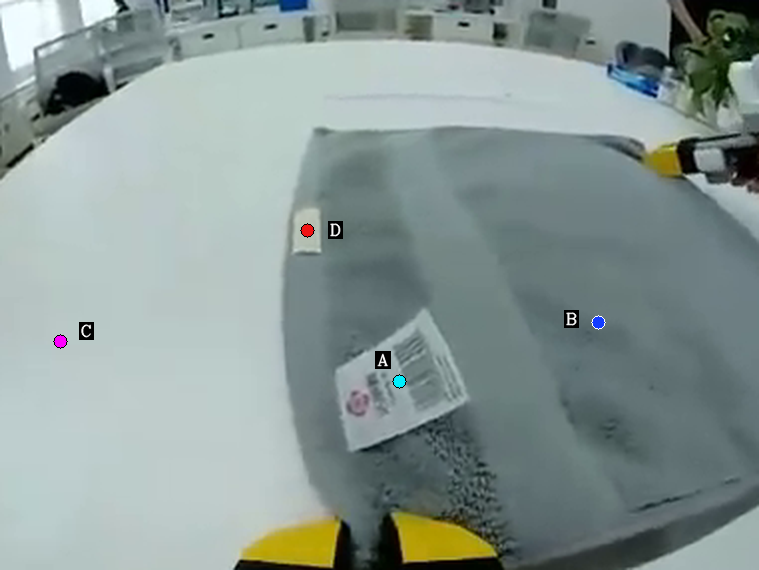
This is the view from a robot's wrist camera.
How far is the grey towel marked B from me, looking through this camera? The camera is 174 mm from the grey towel marked B.
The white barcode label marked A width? It measures about 45 mm.
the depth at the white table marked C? I'd say 171 mm.
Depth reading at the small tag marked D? The depth is 234 mm.
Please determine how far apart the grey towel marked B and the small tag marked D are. It comes to 162 mm.
